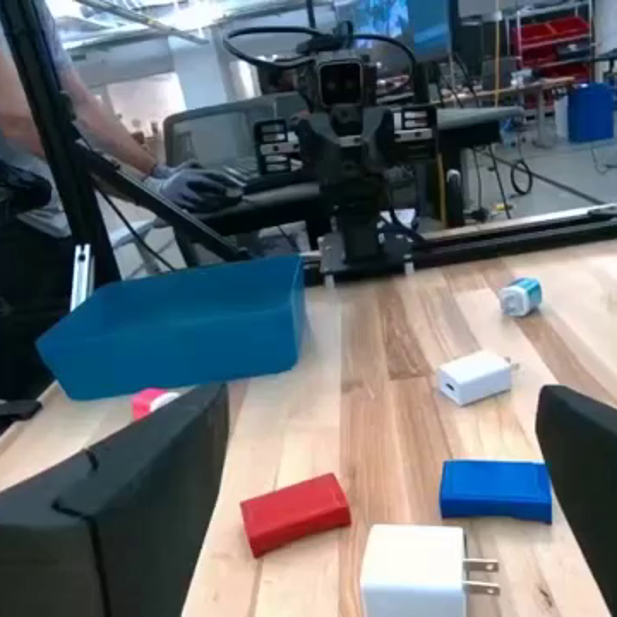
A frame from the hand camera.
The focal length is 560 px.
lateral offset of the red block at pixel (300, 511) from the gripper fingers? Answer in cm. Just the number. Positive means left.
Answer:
+3.0
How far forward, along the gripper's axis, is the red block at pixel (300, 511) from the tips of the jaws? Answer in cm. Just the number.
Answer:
17.1
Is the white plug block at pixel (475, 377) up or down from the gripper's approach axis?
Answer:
down
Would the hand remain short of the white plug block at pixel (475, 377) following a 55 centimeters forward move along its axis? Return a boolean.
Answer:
false
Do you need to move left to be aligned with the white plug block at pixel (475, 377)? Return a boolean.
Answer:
false
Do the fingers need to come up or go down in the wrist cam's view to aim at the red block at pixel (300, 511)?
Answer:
down
